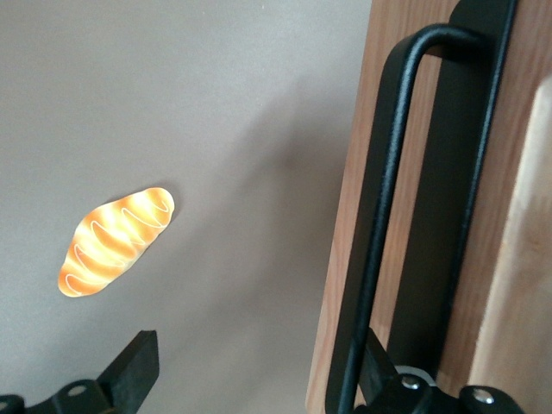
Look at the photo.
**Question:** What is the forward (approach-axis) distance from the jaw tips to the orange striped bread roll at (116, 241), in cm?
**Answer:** 15.0 cm

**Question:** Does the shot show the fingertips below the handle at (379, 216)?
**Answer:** yep

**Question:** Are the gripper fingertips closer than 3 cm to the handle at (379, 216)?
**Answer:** nope

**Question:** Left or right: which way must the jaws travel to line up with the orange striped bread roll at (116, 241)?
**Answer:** left

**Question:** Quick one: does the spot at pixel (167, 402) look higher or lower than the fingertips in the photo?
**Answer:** lower

